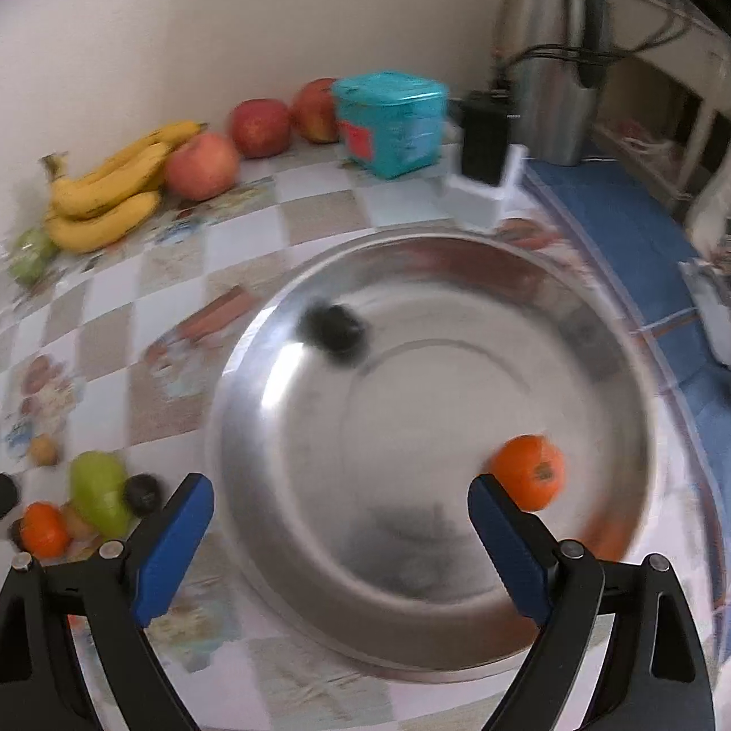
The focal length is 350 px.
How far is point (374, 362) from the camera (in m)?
0.199
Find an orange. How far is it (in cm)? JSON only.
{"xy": [530, 472], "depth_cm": 13.1}
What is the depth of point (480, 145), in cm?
18.7
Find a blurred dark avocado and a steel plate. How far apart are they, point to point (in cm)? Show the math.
Blurred dark avocado: pixel (334, 333), depth: about 19.0 cm
Steel plate: pixel (453, 248), depth: about 19.3 cm
Gap across the image: about 9.1 cm
Depth gap = 19.3 - 19.0 = 0.3 cm
Straight-line distance = sqrt(gap across the image^2 + depth gap^2) = sqrt(9.1^2 + 0.3^2) = 9.1 cm
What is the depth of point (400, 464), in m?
0.173
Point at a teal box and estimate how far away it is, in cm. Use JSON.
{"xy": [391, 123], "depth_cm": 21.8}
